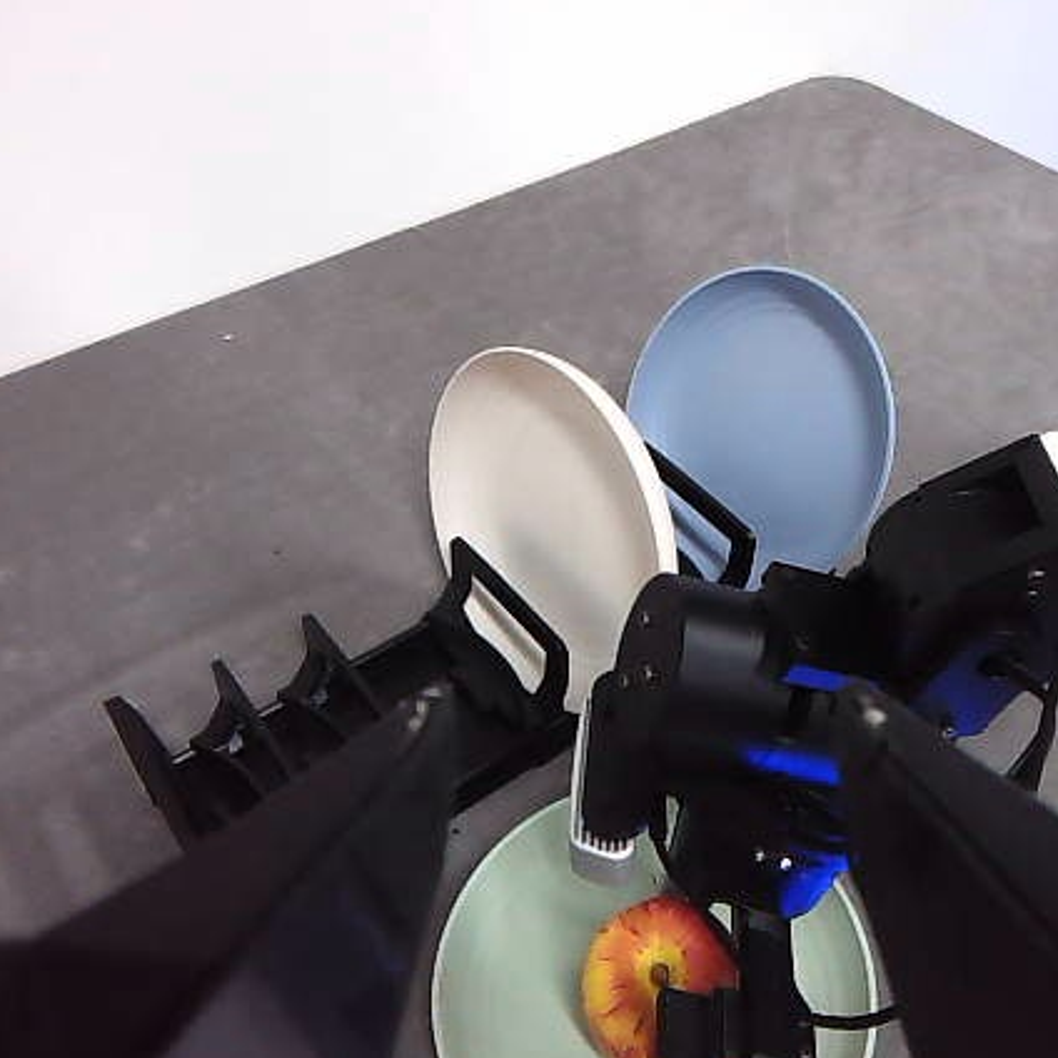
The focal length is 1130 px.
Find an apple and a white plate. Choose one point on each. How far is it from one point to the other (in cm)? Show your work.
Apple: at (660, 941), depth ≈ 47.5 cm
White plate: at (542, 477), depth ≈ 62.0 cm
Offset across the image ≈ 20.6 cm
Depth offset = 62.0 − 47.5 = 14.5 cm
Distance = √(offset across the image² + depth offset²) = √(20.6² + 14.5²) = 25.2 cm
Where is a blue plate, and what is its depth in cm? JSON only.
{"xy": [759, 390], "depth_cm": 68.8}
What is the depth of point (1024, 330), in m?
0.908
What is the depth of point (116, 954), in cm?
6.9
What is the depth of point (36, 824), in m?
0.589
